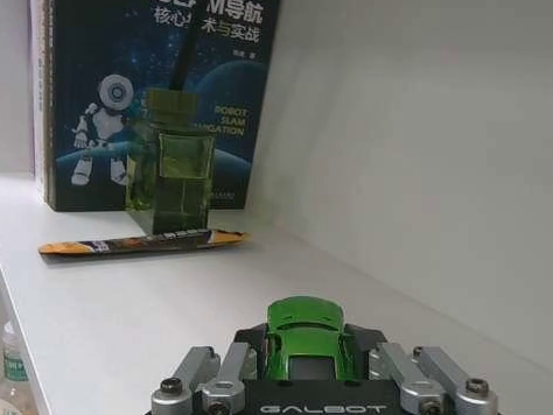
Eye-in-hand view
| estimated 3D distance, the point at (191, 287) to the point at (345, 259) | 14 centimetres |
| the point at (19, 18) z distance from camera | 49 centimetres |
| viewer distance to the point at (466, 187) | 29 centimetres |
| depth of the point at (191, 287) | 29 centimetres |
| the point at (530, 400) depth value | 22 centimetres |
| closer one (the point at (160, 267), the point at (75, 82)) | the point at (160, 267) |
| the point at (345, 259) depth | 38 centimetres |
